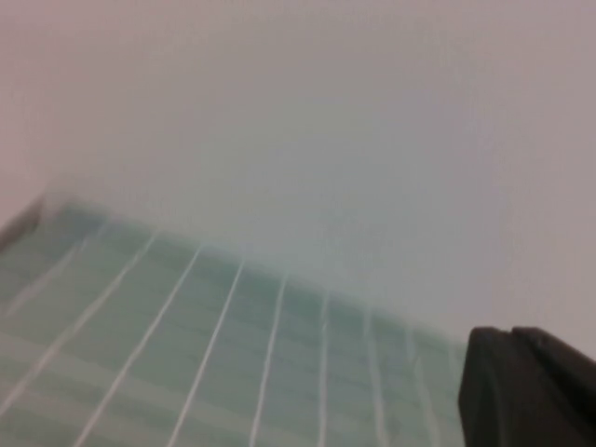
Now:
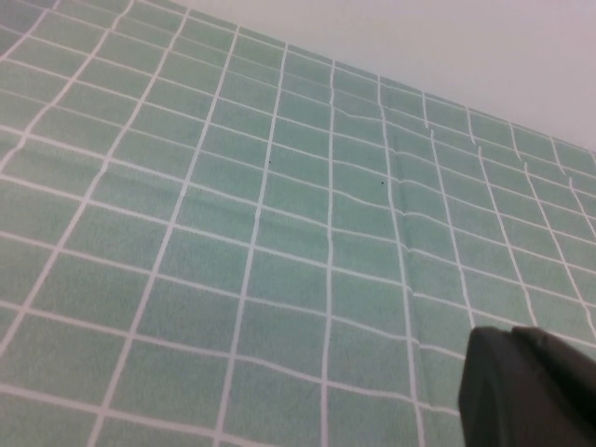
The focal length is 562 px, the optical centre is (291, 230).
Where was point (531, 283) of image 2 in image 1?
out of view
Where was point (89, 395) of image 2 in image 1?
out of view
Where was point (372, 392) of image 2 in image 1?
out of view
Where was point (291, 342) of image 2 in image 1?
out of view
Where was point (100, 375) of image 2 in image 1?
out of view
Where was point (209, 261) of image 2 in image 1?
out of view
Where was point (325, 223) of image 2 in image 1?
out of view
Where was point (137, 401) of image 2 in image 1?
out of view
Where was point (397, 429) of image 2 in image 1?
out of view
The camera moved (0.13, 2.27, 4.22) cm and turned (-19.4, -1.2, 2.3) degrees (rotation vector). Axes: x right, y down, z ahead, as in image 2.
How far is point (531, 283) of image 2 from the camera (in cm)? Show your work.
In image 1: out of view, so can't triangulate
Depth ≈ 45.6 cm
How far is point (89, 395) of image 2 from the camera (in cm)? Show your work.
In image 1: out of view, so can't triangulate
Depth ≈ 26.9 cm
